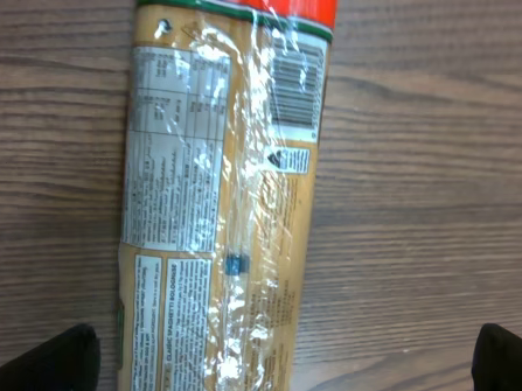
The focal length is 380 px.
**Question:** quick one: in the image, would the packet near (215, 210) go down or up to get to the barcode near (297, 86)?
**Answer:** up

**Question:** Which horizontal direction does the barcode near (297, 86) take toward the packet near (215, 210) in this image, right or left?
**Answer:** left

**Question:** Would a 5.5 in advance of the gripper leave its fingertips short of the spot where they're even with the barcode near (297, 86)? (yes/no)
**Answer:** No

